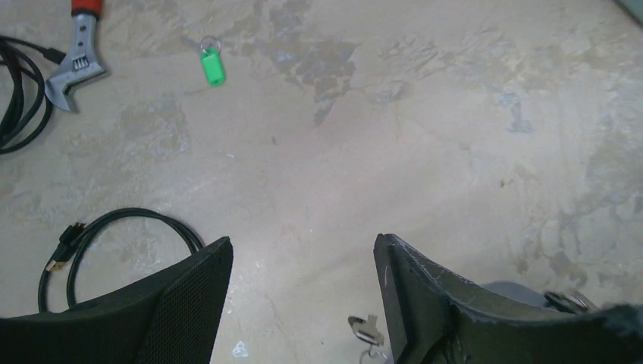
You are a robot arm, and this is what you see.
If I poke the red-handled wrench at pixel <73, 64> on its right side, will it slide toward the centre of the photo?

no

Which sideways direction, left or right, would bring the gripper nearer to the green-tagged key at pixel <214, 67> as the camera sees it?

left

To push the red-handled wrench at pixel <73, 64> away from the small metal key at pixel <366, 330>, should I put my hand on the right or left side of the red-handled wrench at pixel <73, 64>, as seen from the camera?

right

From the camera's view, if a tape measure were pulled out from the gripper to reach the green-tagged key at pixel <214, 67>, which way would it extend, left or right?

left

